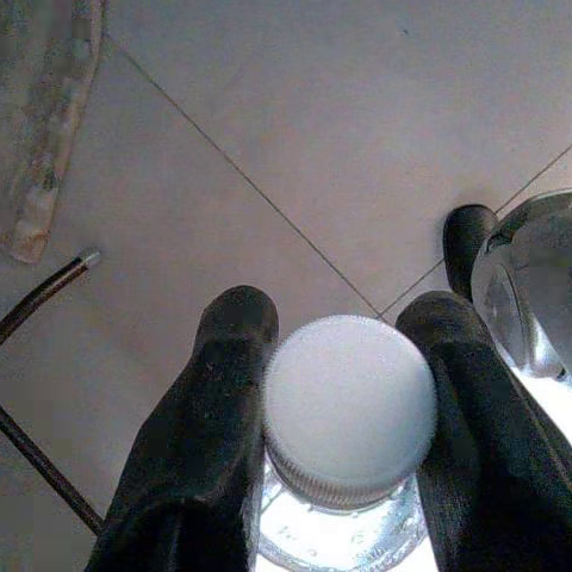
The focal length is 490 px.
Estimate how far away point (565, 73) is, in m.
0.536
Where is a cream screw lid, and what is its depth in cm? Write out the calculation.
Location: (349, 386)
Edge pixels: (344, 316), (356, 507)
Apparent span = √((356 - 344)² + (507 - 316)²) = 191 px
Actual span ≈ 2.8 cm
Distance = focal length · actual span / apparent span = 490 · 2.8 / 191 = 7.2 cm
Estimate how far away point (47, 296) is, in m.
0.669
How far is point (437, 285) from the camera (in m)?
0.608
